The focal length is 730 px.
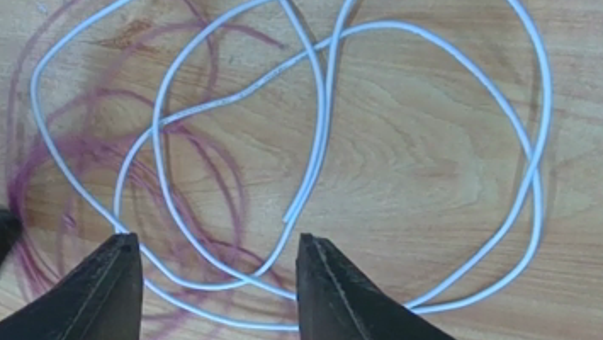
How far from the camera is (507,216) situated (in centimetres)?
22.4

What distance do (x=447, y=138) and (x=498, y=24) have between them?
35 millimetres

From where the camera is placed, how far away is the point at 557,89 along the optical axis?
209mm

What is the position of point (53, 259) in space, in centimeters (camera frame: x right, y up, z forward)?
(-9.9, -3.6, 28.2)

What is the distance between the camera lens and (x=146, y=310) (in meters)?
0.275

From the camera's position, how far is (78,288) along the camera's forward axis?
110mm

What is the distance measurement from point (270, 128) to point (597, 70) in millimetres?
95

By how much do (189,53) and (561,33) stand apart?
0.111 meters

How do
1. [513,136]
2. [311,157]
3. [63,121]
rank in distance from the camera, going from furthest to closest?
[63,121], [311,157], [513,136]

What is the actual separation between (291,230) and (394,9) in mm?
80

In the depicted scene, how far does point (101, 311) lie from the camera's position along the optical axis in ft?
0.328

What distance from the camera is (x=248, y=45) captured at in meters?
0.231

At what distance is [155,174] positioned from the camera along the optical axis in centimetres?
25.6

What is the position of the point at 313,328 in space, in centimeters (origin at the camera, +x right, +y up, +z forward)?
(0.1, -2.5, 11.6)

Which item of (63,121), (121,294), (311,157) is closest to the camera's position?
(121,294)

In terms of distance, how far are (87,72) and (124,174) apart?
0.039 metres

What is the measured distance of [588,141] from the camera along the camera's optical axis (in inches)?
8.30

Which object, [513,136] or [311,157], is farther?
[311,157]

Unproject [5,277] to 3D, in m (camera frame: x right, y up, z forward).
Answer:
(-0.124, -0.045, 0.294)

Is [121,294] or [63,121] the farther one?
[63,121]

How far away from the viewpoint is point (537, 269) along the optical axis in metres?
0.226

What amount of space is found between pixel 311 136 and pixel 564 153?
7.3cm

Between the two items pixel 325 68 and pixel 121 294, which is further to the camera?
pixel 325 68
